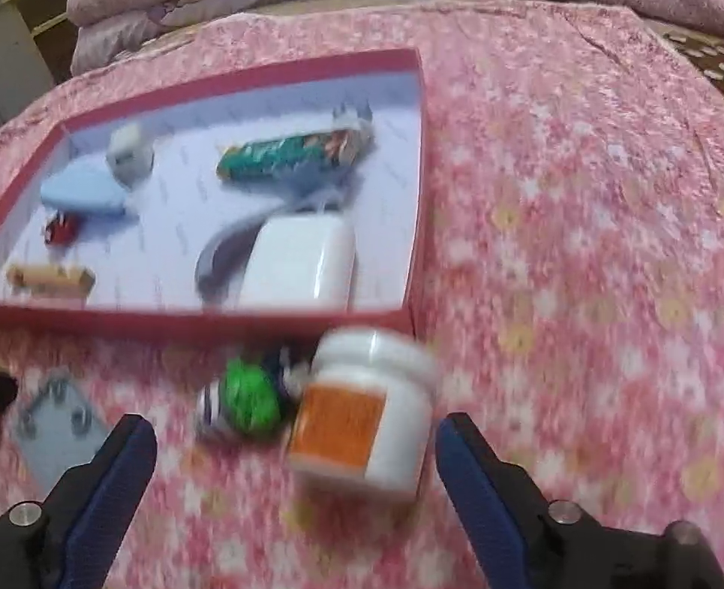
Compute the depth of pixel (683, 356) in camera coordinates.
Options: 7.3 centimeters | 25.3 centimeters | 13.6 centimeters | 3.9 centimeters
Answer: 13.6 centimeters
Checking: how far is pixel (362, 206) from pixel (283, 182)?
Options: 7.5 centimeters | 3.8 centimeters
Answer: 3.8 centimeters
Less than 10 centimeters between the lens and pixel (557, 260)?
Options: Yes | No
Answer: No
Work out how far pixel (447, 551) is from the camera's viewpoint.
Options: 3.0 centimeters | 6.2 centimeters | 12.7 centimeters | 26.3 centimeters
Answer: 12.7 centimeters
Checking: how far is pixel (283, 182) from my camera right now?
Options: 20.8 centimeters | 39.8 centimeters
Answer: 20.8 centimeters
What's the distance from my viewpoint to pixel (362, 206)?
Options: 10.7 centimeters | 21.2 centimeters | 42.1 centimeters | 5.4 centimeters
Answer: 21.2 centimeters
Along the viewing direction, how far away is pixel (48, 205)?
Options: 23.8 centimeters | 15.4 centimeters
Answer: 23.8 centimeters
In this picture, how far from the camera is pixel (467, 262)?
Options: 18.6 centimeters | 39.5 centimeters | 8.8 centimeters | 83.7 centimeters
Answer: 18.6 centimeters
